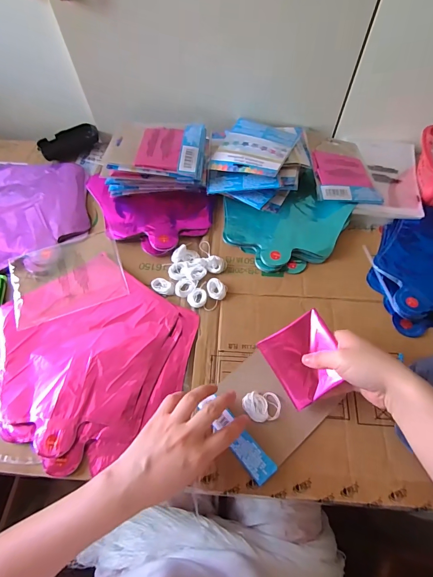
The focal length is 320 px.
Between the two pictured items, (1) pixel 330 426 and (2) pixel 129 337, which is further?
(2) pixel 129 337

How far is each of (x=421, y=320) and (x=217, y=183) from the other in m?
0.37

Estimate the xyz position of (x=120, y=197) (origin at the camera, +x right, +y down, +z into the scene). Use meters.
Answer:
(-0.167, -0.159, 0.564)

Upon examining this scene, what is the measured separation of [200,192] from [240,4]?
363 mm

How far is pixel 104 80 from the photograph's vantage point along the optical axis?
586 millimetres

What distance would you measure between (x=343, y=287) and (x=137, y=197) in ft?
1.22

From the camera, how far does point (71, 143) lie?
64.2cm

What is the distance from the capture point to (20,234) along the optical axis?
0.52m

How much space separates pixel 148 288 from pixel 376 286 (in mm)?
332

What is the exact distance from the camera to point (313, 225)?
0.52 metres

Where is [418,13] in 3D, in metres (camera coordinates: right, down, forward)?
(0.338, -0.461, 0.540)

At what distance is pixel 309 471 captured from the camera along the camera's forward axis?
1.204 feet

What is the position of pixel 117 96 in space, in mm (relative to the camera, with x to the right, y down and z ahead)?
(-188, -365, 612)

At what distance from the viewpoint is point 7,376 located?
407 mm

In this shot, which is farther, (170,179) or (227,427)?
(170,179)

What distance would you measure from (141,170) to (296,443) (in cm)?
44.7

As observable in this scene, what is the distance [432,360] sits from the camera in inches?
16.53

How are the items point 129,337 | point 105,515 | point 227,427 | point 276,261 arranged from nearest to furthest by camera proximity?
point 105,515, point 227,427, point 129,337, point 276,261

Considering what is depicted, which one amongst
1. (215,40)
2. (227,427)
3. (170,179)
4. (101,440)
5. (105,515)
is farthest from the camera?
(215,40)

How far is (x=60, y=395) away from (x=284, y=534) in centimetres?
36.3

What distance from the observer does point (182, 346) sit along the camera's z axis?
43.1 centimetres

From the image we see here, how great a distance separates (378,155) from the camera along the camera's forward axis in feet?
2.03

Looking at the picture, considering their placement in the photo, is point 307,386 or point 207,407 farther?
point 307,386
